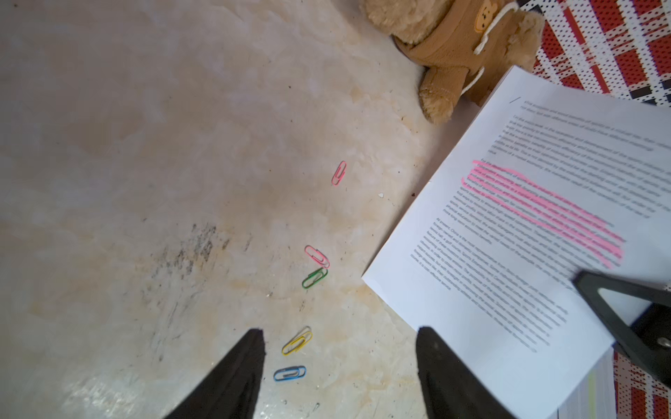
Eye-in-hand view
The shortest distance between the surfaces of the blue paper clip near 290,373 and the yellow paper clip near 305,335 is 1.0 centimeters.
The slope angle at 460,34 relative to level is 47°.
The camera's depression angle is 61°.
